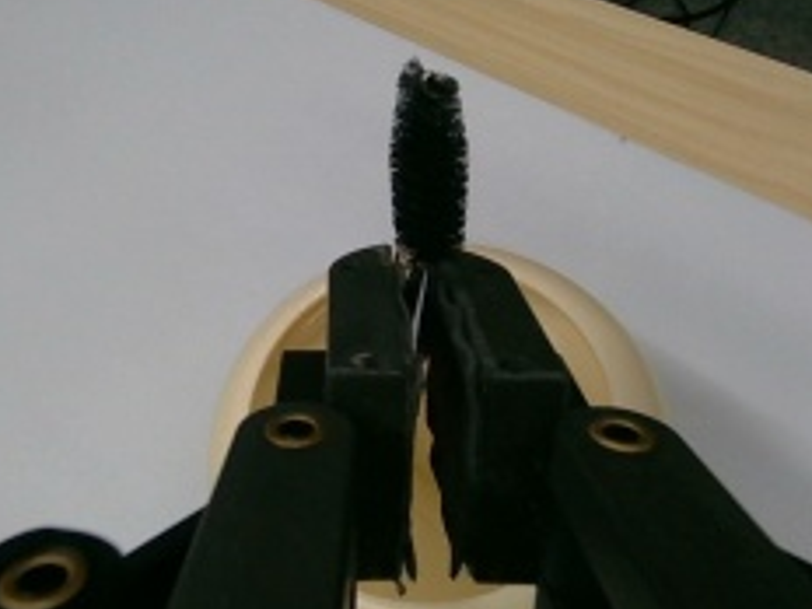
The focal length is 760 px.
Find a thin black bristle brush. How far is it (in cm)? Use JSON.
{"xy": [428, 159], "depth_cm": 10.0}
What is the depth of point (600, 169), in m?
0.313
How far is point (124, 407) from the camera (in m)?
0.293
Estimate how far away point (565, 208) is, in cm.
30.6
